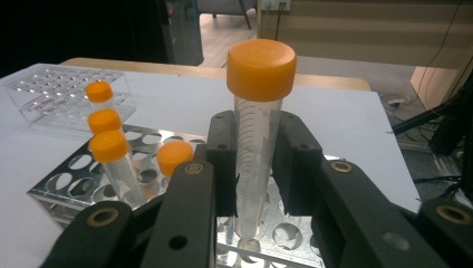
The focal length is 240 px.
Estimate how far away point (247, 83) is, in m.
0.070
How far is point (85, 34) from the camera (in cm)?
119.6
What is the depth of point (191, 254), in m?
0.047
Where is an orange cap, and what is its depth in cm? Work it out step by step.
Pixel: (176, 152)
Edge pixels: (160, 166), (188, 143)
Size in pixels = sqrt((188 - 160)^2 + (166 - 143)^2) = 36 px
Actual size ≈ 2.1 cm
Depth = focal length * actual size / size in pixels = 240 * 2.1 / 36 = 14.0 cm
